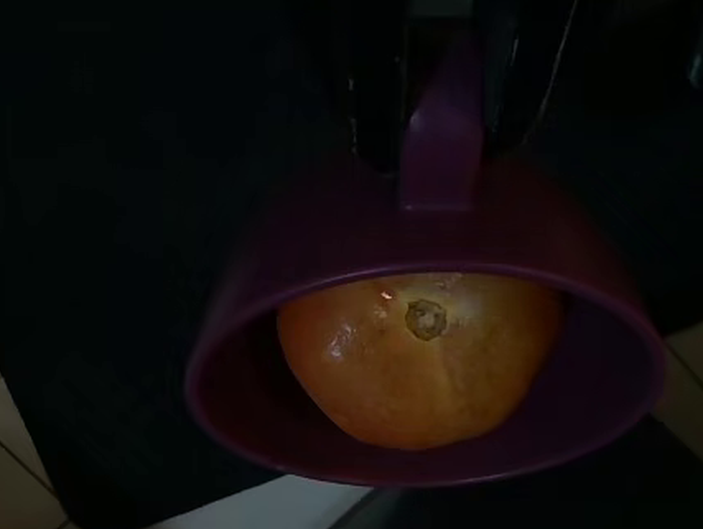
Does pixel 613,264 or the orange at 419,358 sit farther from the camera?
the orange at 419,358

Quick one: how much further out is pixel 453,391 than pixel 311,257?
roughly 4.3 cm

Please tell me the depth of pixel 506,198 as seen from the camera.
roughly 10.1 cm

